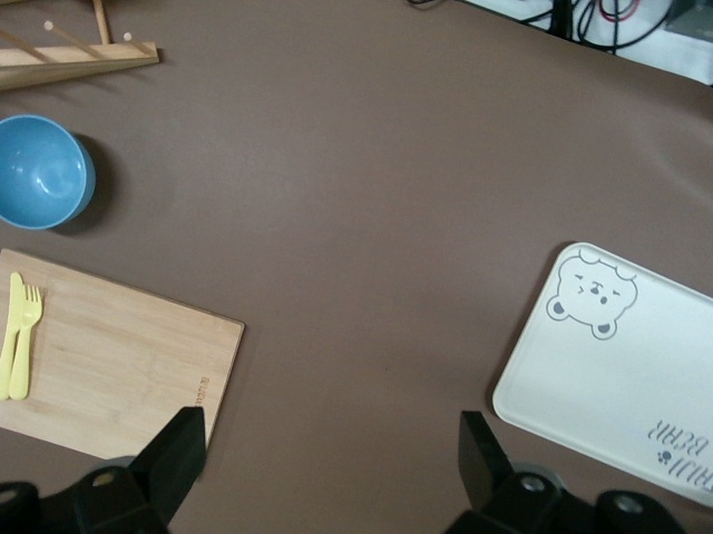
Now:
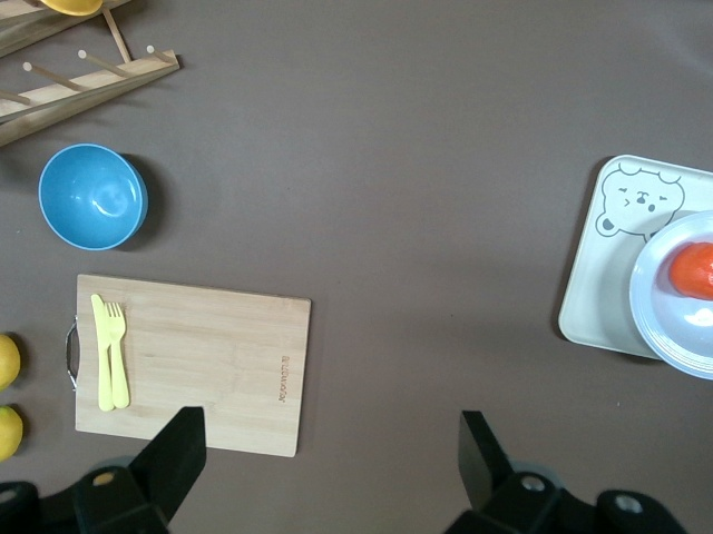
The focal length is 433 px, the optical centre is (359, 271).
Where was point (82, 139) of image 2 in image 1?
[39, 111]
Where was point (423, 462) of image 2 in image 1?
[328, 516]
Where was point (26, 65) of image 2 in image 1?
out of view
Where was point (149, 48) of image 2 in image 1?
[127, 35]
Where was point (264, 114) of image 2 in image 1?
[235, 126]
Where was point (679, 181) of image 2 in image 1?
[634, 280]
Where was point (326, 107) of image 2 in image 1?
[300, 133]
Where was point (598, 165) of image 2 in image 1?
[559, 247]
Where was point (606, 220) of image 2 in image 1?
[557, 304]
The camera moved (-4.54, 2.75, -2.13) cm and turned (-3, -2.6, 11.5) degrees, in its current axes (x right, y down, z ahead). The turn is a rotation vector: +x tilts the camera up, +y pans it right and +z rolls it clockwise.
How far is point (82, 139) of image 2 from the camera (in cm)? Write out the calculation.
Same point in image 1: (39, 111)
Lens distortion: small
Without the rotation = (39, 111) rotated by (3, 2.6, -11.5) degrees = (36, 155)
Disparity in x = 36 − 82 = -46 px
Pixels from centre = 36 − 359 = -323 px
Depth = (focal length × move right − pixels from centre × move ahead) / disparity = (433 × (-4.54) − (-323) × (-2.13)) / (-46) = (-1965.82 − 687.99) / (-46) = -2653.81 / (-46) = 57.7 cm
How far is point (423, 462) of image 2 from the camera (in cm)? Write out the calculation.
Same point in image 1: (328, 516)
Lens distortion: small
Without the rotation = (328, 516) rotated by (3, 2.6, -11.5) degrees = (394, 486)
Disparity in x = 394 − 423 = -29 px
Pixels from centre = 394 − 359 = 35 px
Depth = (focal length × move right − pixels from centre × move ahead) / disparity = (433 × (-4.54) − 35 × (-2.13)) / (-29) = (-1965.82 − (-74.55)) / (-29) = -1891.27 / (-29) = 65.2 cm
